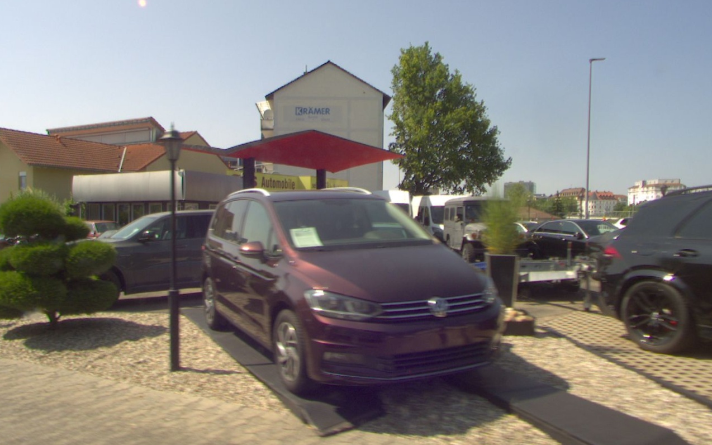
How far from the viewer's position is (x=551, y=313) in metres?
9.00

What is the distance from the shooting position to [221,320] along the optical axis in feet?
21.3

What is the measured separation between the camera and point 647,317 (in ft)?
20.6

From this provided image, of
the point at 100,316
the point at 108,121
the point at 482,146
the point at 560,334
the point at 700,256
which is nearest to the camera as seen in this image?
the point at 700,256

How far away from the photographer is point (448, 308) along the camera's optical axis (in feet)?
12.9

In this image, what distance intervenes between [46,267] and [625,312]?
676cm

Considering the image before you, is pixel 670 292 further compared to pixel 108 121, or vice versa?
pixel 108 121

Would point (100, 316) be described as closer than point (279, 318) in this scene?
No

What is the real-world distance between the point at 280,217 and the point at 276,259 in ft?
1.30

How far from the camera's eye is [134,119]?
1548 inches

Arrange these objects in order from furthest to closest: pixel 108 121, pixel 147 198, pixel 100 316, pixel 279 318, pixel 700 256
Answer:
pixel 108 121 > pixel 147 198 > pixel 100 316 > pixel 700 256 > pixel 279 318

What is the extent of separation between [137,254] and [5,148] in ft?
93.0

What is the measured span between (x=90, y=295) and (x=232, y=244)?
2175mm

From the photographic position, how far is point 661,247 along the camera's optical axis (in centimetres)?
625

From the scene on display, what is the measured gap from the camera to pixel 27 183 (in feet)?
101

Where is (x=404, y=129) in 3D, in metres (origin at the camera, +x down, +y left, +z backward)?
(-8.80, -4.67, -55.05)

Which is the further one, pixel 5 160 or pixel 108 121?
pixel 108 121

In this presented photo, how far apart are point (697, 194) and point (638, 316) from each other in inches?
55.2

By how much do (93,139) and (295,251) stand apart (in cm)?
4332

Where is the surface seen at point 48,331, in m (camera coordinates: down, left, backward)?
(1.35, 3.96, -6.73)

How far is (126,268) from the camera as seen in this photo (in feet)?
31.7

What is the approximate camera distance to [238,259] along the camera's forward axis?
544 centimetres

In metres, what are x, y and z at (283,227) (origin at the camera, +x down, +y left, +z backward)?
(0.04, 0.65, -4.83)
